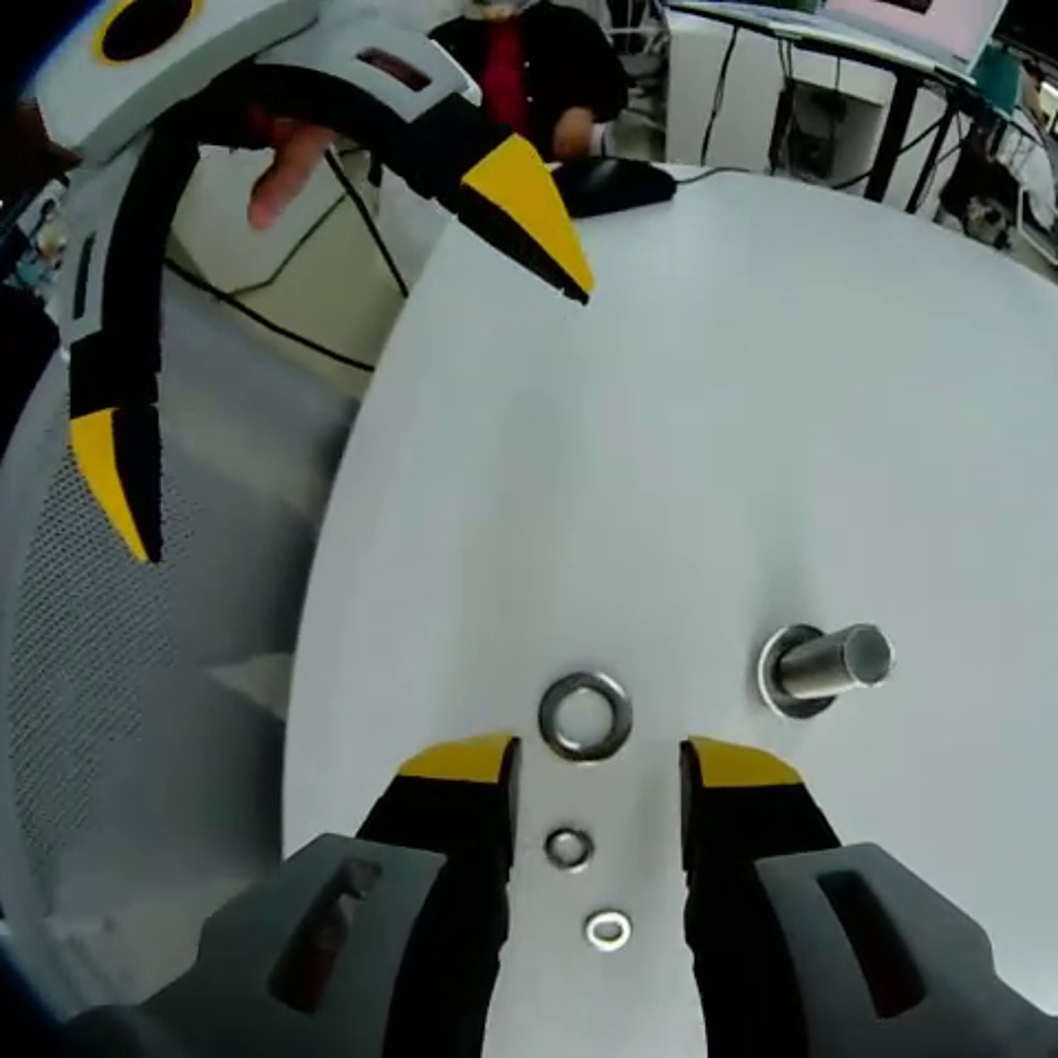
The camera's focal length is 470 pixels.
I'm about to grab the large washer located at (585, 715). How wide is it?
3.4 centimeters
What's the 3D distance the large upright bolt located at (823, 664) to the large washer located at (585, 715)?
8.7 centimeters
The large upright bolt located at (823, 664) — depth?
11.3 centimeters
